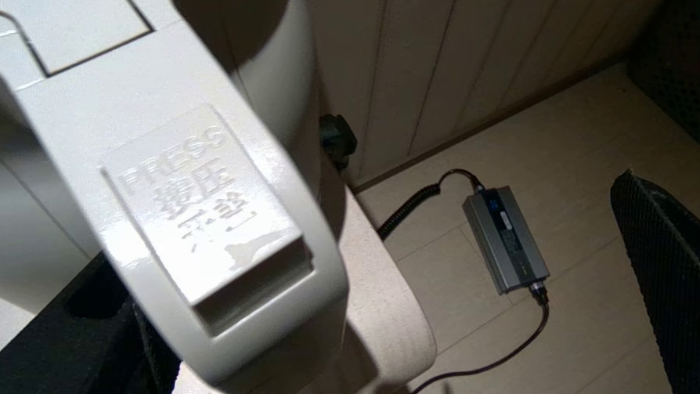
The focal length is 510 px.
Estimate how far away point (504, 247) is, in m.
1.060
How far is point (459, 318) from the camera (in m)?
1.037
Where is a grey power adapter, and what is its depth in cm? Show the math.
Position in the image: (505, 240)
Edges: (483, 188), (525, 286)
Span in the image = sqrt((525 - 483)**2 + (286 - 188)**2) = 107 px
True span ~ 23.0 cm
Distance from the camera = focal length * true span / span in the image = 510 * 23.0 / 107 = 109.6 cm
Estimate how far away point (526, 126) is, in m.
1.246
